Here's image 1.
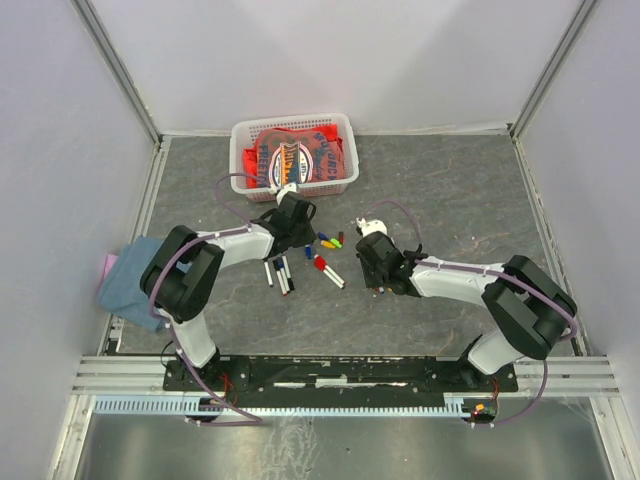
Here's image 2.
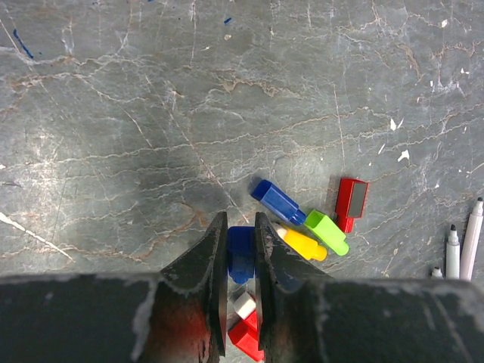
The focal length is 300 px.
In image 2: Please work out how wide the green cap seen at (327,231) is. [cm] 1.3 centimetres
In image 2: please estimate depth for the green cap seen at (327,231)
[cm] 17.5 centimetres
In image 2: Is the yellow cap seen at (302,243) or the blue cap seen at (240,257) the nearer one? the blue cap
